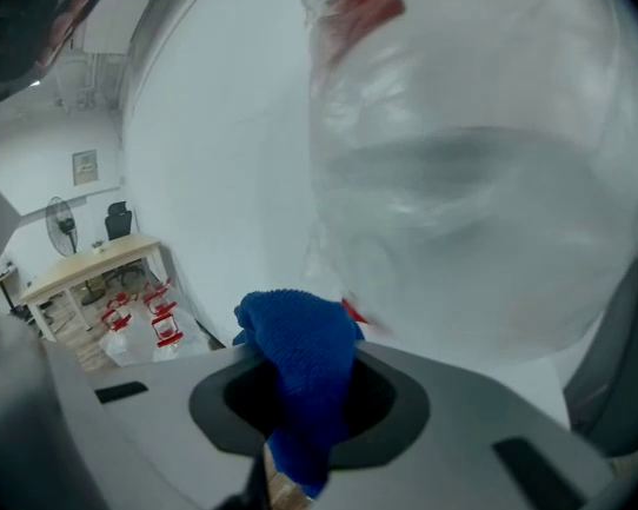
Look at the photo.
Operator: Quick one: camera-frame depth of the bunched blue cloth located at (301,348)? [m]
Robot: 0.073
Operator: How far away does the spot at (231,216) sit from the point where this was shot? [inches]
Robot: 19.4
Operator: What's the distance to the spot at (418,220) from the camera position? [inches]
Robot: 9.7
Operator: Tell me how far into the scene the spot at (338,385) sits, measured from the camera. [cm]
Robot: 7.0
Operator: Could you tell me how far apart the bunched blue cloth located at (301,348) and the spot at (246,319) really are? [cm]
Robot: 3.5
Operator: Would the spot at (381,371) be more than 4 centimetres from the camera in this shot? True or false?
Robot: true
